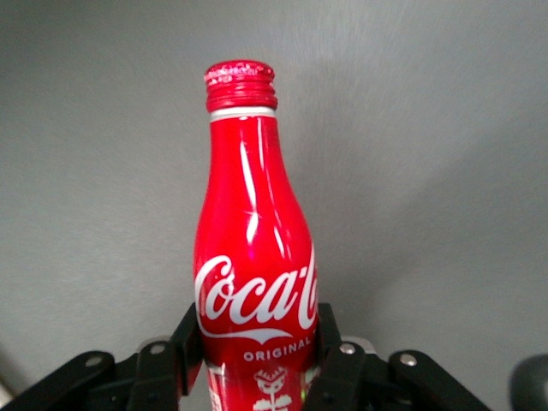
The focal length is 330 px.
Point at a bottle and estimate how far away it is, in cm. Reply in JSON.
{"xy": [255, 286], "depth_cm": 11.0}
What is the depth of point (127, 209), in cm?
20.9
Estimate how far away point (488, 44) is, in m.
0.191
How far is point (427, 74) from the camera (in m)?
0.194
